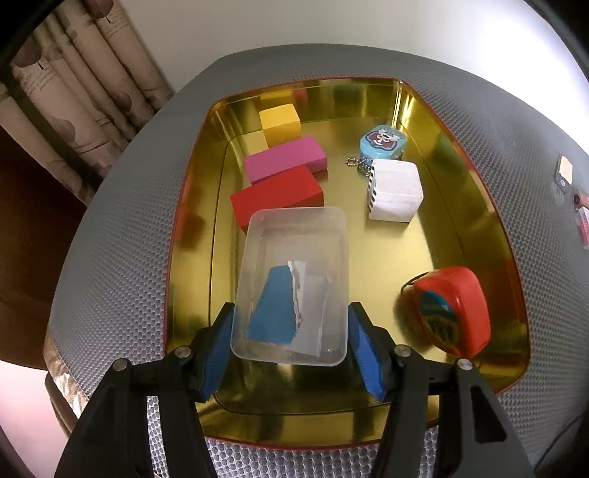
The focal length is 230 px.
range to the red block at (278, 195): 15.3 centimeters
nearer to lens (the white box at (396, 191) / point (394, 146)): the white box at (396, 191)
the gold tin tray at (401, 257) range from camera: 13.8 centimeters
farther-by point (421, 236) vs point (315, 414): 3.2 centimeters
point (475, 332) observed depth: 7.6 centimeters
distance from camera to point (131, 391): 5.0 centimeters
